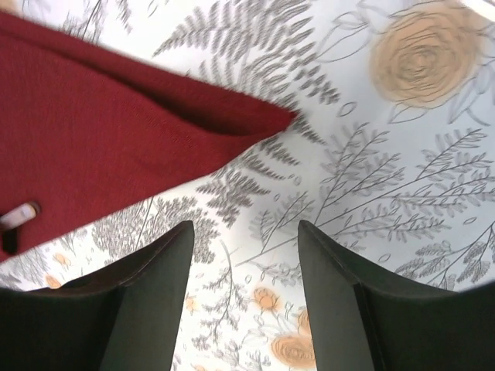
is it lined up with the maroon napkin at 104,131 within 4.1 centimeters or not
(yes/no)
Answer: No
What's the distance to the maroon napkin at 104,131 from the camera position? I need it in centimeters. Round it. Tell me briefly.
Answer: 19 centimeters, roughly.
